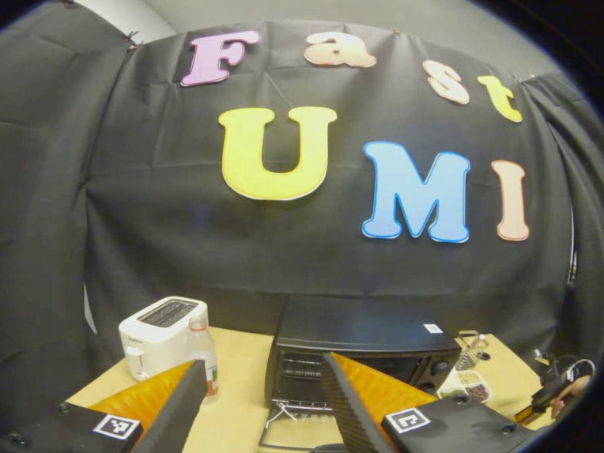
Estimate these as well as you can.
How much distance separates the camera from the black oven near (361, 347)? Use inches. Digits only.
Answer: 14.3
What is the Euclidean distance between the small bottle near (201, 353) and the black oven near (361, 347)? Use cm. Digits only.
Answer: 28.1
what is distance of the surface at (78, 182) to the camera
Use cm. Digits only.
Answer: 59.2
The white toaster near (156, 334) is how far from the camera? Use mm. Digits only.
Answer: 394
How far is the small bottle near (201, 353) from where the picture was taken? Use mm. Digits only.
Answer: 372
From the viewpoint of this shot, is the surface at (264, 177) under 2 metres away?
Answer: Yep
